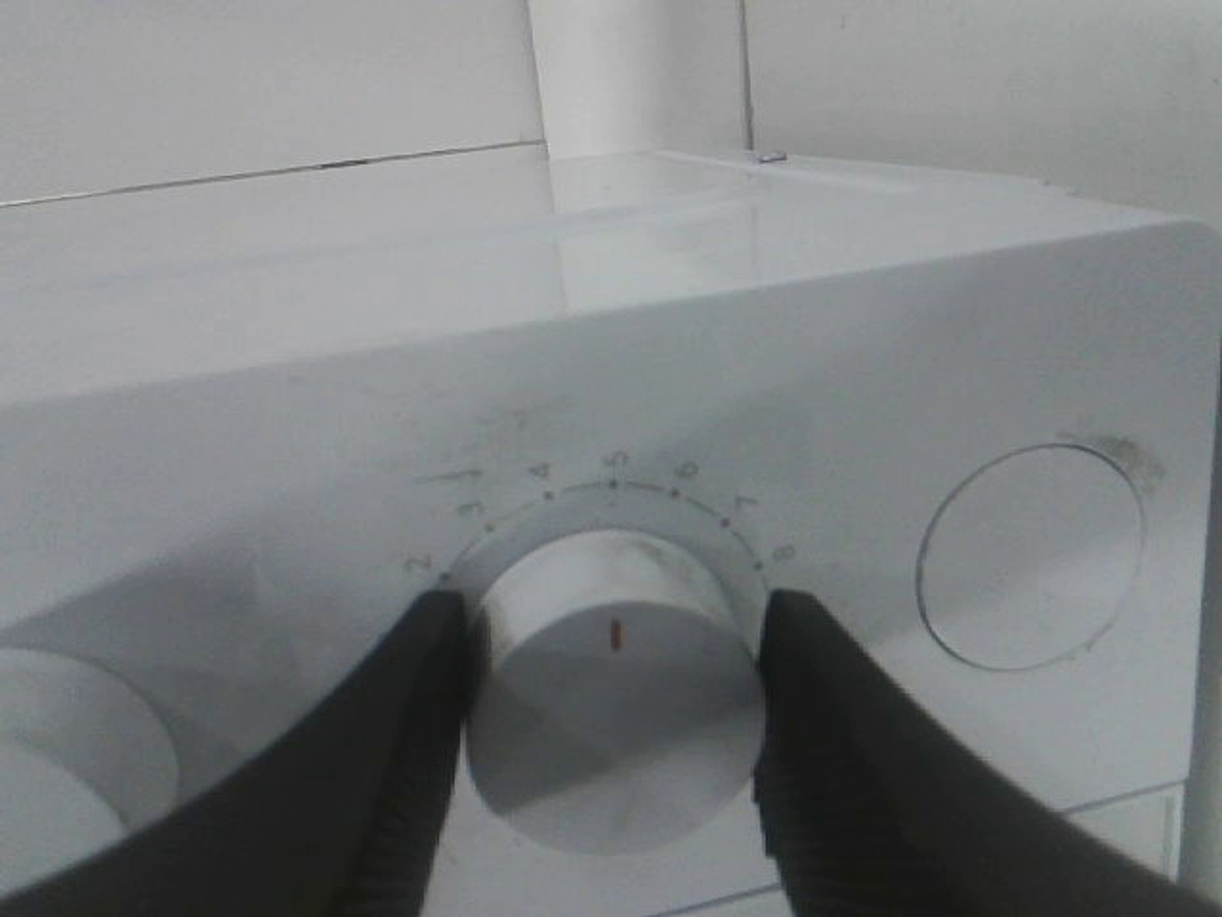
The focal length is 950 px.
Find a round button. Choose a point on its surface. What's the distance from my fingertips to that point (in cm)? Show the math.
Where the fingertips would meet: pixel (613, 672), depth ~ 12.0 cm
Round button: pixel (1033, 545), depth ~ 12.6 cm
Ahead = object depth - fingertip depth = 12.6 - 12.0 = 0.6 cm
Right of the fingertips ~ 5.5 cm
Down from the fingertips ~ -1.5 cm
Straight-line distance = sqrt(ahead**2 + right**2 + down**2) = sqrt(0.6**2 + 5.5**2 + (-1.5)**2) = 5.7 cm
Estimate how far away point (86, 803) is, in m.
0.106
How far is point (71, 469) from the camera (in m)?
0.106
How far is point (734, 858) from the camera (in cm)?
14.0
